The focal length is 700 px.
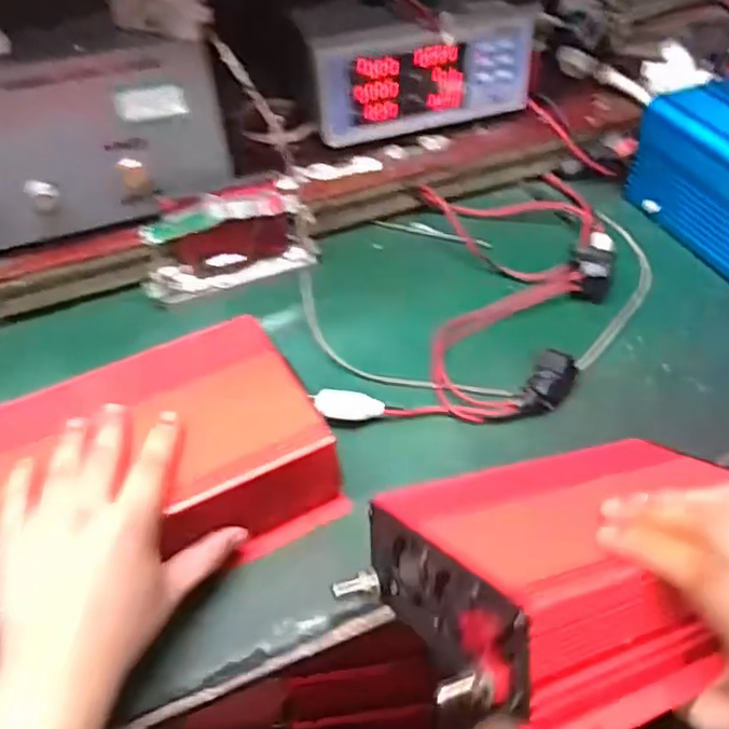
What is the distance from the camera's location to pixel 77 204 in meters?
0.61

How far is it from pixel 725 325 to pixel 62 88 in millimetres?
593

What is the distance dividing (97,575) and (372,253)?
0.41 meters

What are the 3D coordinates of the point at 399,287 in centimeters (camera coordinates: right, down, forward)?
(3.8, -7.5, 71.5)

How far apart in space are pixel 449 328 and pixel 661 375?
0.19 meters

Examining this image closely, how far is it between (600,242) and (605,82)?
21.8 centimetres

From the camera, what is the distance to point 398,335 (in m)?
0.73

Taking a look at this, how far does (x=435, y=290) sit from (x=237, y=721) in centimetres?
77.0

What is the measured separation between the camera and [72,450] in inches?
17.88

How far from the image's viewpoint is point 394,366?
73.4 cm

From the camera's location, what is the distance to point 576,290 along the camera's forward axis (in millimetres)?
625

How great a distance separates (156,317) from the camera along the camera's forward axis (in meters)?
0.65

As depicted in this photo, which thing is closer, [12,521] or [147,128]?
[12,521]

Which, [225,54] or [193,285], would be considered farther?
[193,285]

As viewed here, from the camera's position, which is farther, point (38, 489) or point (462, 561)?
point (38, 489)

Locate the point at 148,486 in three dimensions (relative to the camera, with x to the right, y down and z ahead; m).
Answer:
(-0.126, 0.075, 0.432)

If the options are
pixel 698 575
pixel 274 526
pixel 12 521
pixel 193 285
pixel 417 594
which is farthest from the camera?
pixel 193 285

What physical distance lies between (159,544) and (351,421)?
16.9cm

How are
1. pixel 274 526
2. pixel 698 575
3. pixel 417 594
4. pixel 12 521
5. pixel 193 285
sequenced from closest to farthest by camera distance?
pixel 698 575 < pixel 417 594 < pixel 12 521 < pixel 274 526 < pixel 193 285

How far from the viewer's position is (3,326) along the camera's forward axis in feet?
2.11

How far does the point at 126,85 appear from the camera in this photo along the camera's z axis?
1.860 ft

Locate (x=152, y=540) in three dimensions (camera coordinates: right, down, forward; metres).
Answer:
(-0.121, 0.104, 0.417)

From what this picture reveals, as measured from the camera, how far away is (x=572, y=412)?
55.1cm
